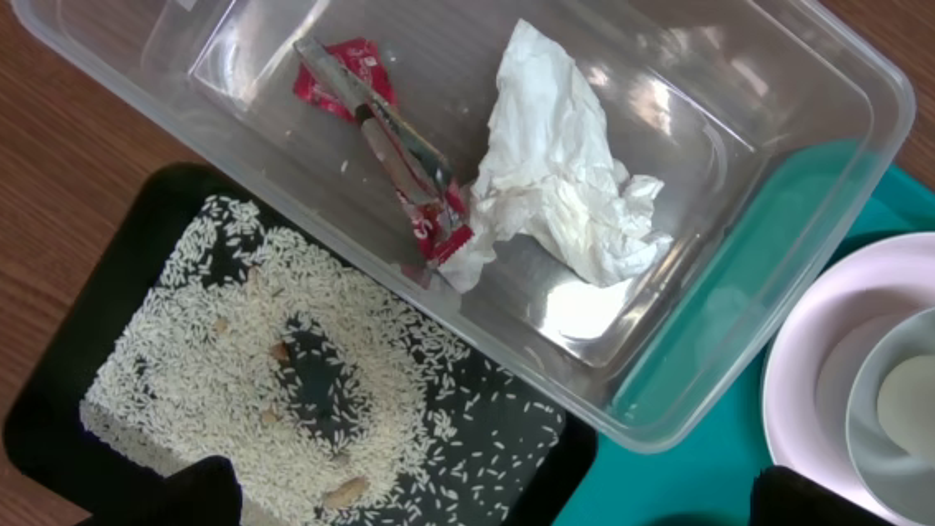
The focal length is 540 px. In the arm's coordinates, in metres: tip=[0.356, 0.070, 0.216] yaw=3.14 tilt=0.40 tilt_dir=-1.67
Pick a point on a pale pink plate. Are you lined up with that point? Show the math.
Pale pink plate: at (919, 271)
Where the gripper would land: (484, 364)
Error right in the image ≈ 0.255 m
Error up in the image ≈ 0.039 m
Image right, in the arm's axes = (cos(yaw), sin(yaw)) = (cos(3.14), sin(3.14)) = (-1.000, 0.002)
Image up, in the arm's axes = (-sin(yaw), cos(yaw)) = (-0.002, -1.000)
Move = error right × image right + error up × image up = 0.255 × (-1.000, 0.002) + 0.039 × (-0.002, -1.000) = (-0.255, -0.038) m
Target = tip + move = (0.356, 0.070) + (-0.255, -0.038) = (0.101, 0.032) m
Length of the move = √((-0.255)² + (-0.038)²) = 0.258 m
Lined up (within 0.02 m)? 0.258 ≥ 0.02, so no
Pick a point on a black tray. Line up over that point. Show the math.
Black tray: at (58, 454)
Where the gripper would land: (484, 364)
Error right in the image ≈ -0.249 m
Error up in the image ≈ -0.073 m
Image right, in the arm's axes = (cos(yaw), sin(yaw)) = (cos(3.14), sin(3.14)) = (-1.000, 0.002)
Image up, in the arm's axes = (-sin(yaw), cos(yaw)) = (-0.002, -1.000)
Move = error right × image right + error up × image up = -0.249 × (-1.000, 0.002) + (-0.073) × (-0.002, -1.000) = (0.249, 0.073) m
Target = tip + move = (0.356, 0.070) + (0.249, 0.073) = (0.605, 0.143) m
Length of the move = √(0.249² + 0.073²) = 0.259 m
Lined up to begin with (within 0.02 m)? 0.259 ≥ 0.02, so no
